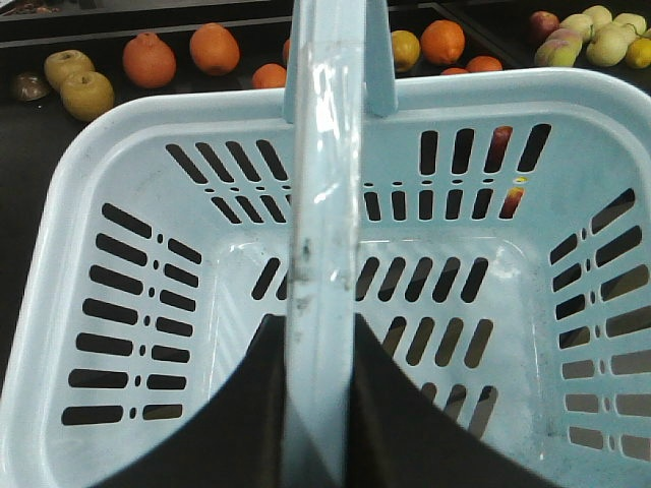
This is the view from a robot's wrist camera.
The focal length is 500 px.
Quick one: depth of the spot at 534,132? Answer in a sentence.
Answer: Its depth is about 257 mm.
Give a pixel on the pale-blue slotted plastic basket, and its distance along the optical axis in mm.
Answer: 203,110, 240 mm
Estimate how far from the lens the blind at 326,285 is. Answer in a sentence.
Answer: No blind in view, so I can't say.
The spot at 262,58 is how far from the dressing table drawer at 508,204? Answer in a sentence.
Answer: No dressing table drawer in view, so I can't say.
